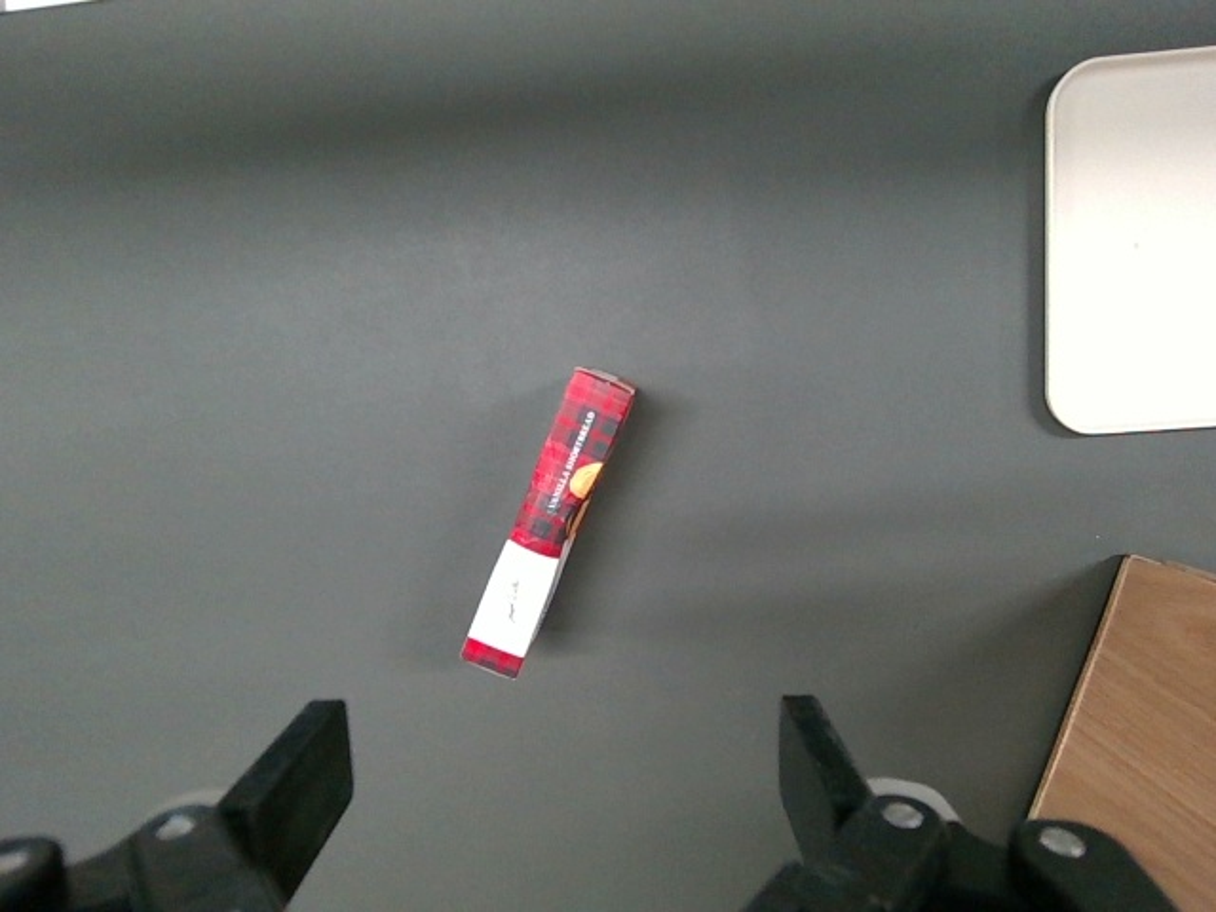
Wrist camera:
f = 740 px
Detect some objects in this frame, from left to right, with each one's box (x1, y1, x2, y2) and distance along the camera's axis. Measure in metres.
- red plaid box: [462, 369, 636, 678]; 0.494 m
- white plastic tray: [1047, 48, 1216, 433]; 0.518 m

